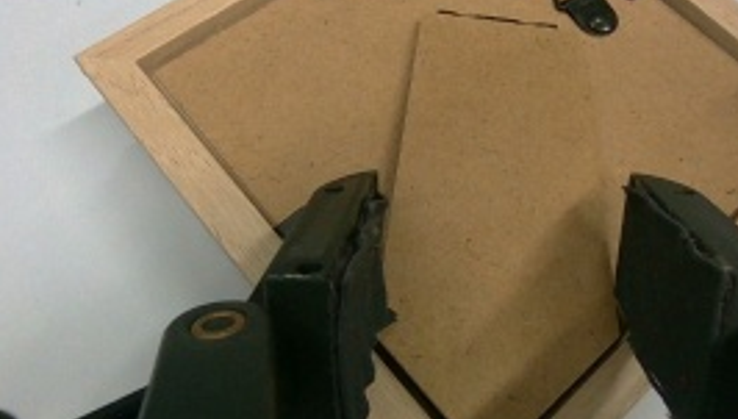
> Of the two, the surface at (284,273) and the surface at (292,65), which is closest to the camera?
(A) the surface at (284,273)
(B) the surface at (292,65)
(A) the surface at (284,273)
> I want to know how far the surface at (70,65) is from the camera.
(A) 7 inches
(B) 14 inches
(A) 7 inches
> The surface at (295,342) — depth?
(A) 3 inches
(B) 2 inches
(A) 3 inches
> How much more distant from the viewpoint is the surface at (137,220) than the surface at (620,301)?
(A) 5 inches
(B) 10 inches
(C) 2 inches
(C) 2 inches
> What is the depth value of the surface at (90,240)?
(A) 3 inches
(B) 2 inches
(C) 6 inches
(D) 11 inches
(C) 6 inches
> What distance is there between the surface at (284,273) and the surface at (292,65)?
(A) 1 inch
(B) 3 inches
(B) 3 inches
